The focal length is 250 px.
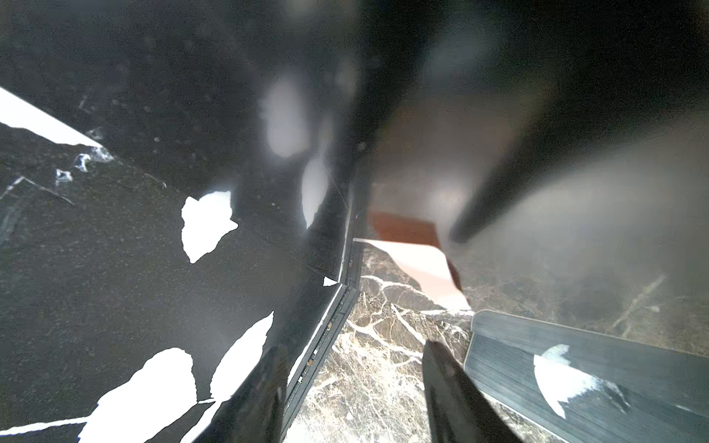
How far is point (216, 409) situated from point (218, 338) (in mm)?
100

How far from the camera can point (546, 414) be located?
0.876 feet

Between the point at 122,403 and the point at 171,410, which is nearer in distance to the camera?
the point at 122,403

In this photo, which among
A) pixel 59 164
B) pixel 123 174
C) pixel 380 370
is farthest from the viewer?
pixel 380 370

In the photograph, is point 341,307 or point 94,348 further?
point 341,307

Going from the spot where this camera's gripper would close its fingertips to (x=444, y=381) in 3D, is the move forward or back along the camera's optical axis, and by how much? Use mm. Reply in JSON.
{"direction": "back", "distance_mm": 22}

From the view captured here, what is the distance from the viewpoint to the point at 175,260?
0.195 meters

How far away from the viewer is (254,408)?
0.219 feet

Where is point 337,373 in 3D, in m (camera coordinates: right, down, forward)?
(-0.016, 0.212, 0.358)

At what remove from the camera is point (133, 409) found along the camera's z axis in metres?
0.209

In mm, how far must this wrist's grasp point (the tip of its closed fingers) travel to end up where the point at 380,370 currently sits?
291

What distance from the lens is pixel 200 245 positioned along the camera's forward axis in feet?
0.683

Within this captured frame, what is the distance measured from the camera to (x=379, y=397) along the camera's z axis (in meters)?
0.330

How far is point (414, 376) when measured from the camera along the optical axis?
325 mm

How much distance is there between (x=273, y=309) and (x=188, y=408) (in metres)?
0.117

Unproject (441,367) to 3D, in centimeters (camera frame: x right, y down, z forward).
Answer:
(2.9, 4.5, 7.8)

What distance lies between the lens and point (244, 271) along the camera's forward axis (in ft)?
0.834

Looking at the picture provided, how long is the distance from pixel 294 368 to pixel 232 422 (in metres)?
0.355

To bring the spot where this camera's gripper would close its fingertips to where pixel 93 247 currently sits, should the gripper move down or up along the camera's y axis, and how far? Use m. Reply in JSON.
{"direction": "up", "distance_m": 0.032}

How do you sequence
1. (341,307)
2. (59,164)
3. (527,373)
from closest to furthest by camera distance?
1. (59,164)
2. (527,373)
3. (341,307)

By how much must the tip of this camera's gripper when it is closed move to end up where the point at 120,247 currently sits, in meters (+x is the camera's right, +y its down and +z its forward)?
(-0.150, -0.031, 0.068)

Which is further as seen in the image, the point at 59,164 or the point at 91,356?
the point at 91,356

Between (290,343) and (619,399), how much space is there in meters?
0.376

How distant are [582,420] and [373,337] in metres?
0.232

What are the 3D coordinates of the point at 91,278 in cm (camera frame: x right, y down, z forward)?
(-16.2, 3.7, 15.7)

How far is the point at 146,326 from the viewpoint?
19.4 cm

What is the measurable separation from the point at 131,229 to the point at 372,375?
319mm
